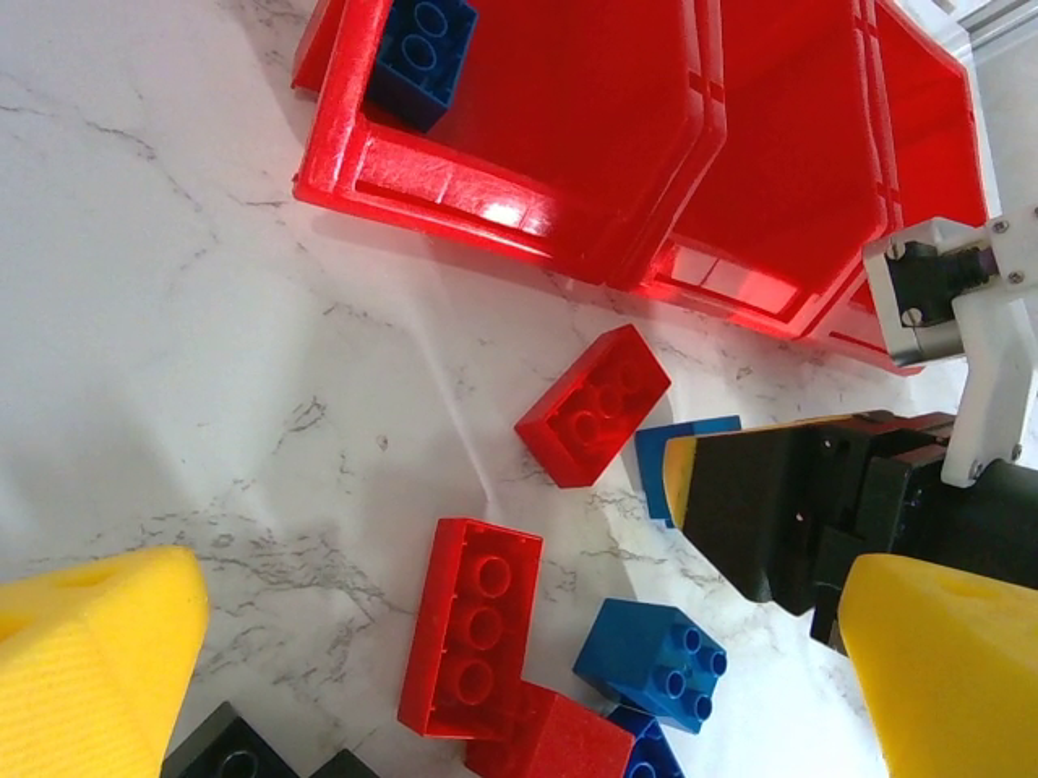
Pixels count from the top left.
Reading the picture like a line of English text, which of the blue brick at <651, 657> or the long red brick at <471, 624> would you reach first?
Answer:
the long red brick
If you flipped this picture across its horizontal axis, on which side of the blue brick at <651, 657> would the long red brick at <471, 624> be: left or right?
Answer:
left
